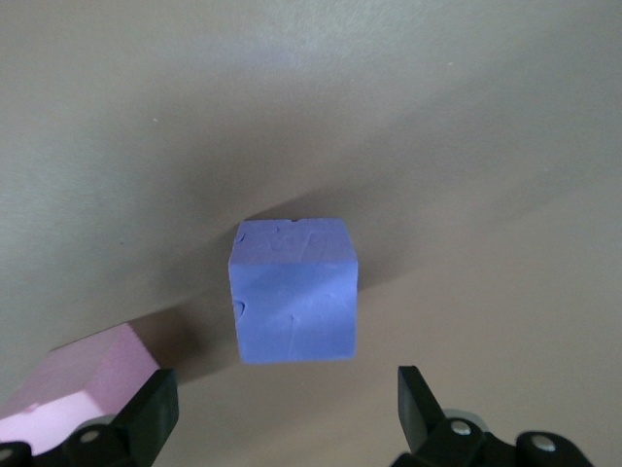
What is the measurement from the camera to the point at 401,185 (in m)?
0.23

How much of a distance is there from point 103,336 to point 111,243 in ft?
0.22

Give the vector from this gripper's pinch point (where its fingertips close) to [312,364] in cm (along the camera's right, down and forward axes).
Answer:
(1.0, 3.4, 10.9)

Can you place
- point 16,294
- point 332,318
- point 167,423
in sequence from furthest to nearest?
point 16,294 > point 332,318 > point 167,423

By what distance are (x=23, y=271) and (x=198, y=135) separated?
14.3 centimetres

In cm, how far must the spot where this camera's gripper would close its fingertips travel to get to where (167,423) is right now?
5.1

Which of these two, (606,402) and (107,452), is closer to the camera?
(107,452)

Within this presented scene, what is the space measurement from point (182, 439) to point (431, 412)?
0.823 feet

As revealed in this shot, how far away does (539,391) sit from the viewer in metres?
0.30

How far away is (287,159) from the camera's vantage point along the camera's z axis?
215 millimetres

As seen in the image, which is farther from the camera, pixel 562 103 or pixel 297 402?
pixel 297 402

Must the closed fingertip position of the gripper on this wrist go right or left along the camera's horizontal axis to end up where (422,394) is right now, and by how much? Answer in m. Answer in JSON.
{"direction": "right", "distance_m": 0.047}

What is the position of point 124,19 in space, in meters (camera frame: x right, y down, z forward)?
(-0.093, -0.106, 0.184)

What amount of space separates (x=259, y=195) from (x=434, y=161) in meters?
0.10

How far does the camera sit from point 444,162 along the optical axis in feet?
0.73

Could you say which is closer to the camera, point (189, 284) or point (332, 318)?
point (332, 318)

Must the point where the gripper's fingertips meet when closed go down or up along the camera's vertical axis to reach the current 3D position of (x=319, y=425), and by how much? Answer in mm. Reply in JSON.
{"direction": "down", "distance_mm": 92}

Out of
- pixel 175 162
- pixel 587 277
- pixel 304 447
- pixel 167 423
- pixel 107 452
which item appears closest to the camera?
pixel 107 452

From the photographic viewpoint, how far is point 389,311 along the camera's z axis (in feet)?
0.85

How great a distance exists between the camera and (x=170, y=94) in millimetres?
198

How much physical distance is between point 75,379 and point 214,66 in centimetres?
19.2

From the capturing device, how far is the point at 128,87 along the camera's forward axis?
0.20 m

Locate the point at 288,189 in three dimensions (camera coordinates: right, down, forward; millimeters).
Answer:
(-15, -27, 222)

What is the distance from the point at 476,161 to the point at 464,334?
126mm

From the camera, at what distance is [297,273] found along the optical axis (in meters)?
0.18

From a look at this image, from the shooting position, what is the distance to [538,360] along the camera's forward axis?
0.938 ft

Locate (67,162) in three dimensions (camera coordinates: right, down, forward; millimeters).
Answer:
(-137, -40, 208)
